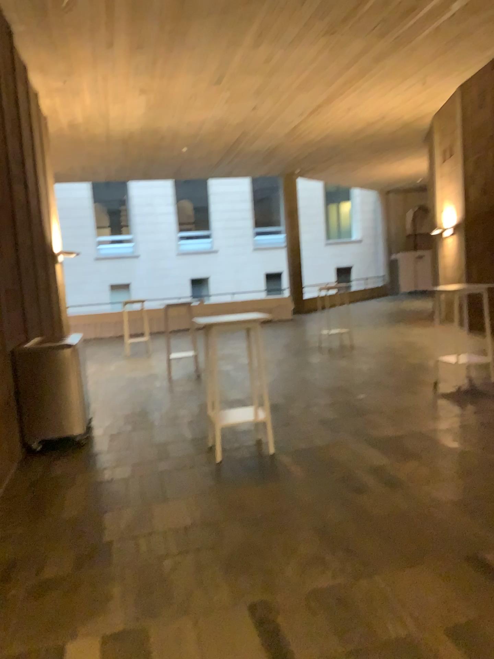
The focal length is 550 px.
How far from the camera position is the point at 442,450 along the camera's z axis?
4.41 m

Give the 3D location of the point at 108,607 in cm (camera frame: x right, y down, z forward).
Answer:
(-66, 136, 262)

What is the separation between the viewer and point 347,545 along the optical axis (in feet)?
9.99

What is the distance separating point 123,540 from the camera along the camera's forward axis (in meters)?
3.30

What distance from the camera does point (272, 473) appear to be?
423 centimetres

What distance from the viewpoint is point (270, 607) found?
8.27ft

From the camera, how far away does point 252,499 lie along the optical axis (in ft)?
12.4

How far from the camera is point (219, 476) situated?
4262 mm

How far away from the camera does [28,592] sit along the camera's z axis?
2.84 metres

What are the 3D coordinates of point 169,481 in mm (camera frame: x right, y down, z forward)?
(-584, 1221, 4223)

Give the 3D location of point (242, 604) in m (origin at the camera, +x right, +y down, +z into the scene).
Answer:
(-0.02, 1.31, 2.56)

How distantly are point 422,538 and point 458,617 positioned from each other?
0.70 meters

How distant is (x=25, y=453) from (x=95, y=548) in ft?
6.86

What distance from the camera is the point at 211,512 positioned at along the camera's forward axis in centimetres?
362
